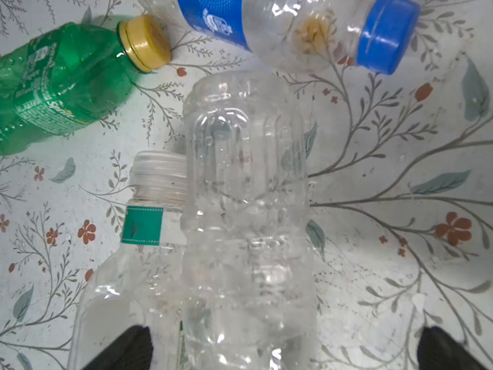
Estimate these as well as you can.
(1) Say the green bottle seen at [25, 97] is blown leftward. Does it drift toward the middle or the edge of the image?
Solution: the edge
(2) Which side of centre, left or right, is the only one the green bottle seen at [25, 97] is absent from?
Solution: right
